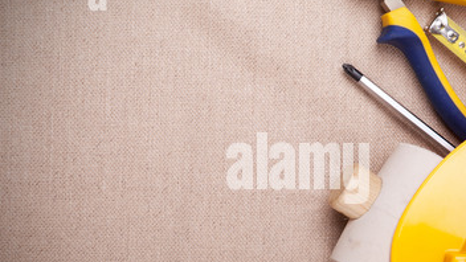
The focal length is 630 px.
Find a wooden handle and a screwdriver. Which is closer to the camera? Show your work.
Wooden handle: at (355, 192), depth ~ 35.8 cm
Screwdriver: at (396, 106), depth ~ 40.1 cm
Compare the depths: 35.8 < 40.1
Closer: wooden handle
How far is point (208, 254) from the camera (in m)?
0.401
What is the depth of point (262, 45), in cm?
41.1
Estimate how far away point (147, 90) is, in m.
0.406
